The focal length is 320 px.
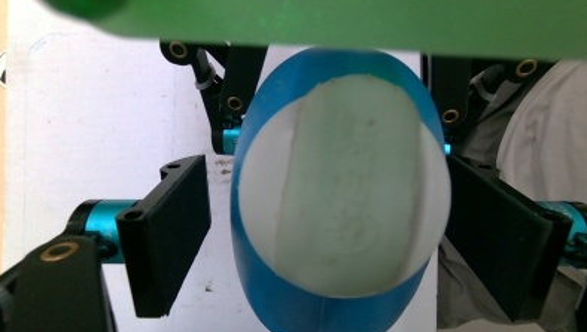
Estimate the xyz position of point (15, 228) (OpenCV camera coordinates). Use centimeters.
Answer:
(-32.5, 7.3, 37.6)

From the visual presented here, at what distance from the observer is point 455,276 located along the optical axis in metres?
0.392

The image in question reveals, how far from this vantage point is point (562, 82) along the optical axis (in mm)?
359

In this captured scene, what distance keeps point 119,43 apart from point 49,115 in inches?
4.63

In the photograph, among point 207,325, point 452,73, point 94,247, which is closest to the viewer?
point 94,247

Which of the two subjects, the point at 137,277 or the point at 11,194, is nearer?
the point at 137,277

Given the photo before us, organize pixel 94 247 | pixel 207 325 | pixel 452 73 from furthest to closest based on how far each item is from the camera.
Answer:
pixel 207 325
pixel 452 73
pixel 94 247

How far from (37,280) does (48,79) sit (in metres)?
0.424

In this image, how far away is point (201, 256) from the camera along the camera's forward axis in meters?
0.367

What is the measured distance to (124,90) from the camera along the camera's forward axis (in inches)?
14.83

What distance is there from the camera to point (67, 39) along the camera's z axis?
1.251 feet

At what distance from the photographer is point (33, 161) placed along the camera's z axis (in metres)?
0.378

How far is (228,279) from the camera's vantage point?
366 millimetres

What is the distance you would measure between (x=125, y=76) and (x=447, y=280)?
457mm

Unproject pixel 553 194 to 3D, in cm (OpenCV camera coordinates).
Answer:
(28.1, 3.1, 34.4)

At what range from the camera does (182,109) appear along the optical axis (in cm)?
37.4

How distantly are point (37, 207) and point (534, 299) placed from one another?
467 mm

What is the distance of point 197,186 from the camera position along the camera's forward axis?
0.102 metres

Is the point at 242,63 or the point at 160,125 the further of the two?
the point at 160,125

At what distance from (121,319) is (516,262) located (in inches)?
16.39

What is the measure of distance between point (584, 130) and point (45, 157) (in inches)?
23.25

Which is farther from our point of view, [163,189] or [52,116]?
[52,116]

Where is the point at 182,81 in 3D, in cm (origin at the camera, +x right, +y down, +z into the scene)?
(-12.8, -9.8, 37.5)
